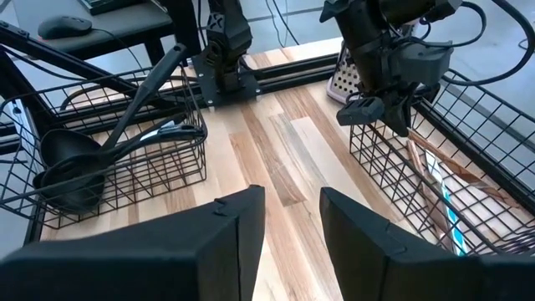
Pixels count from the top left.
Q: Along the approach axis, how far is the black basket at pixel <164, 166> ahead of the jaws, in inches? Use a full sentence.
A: The axial distance from the jaws to the black basket at pixel <164, 166> is 14.2 inches.
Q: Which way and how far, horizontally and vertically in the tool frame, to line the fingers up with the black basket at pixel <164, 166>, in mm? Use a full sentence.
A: Aligning the claw with the black basket at pixel <164, 166> in gripper coordinates takes 204 millimeters left and 144 millimeters down.
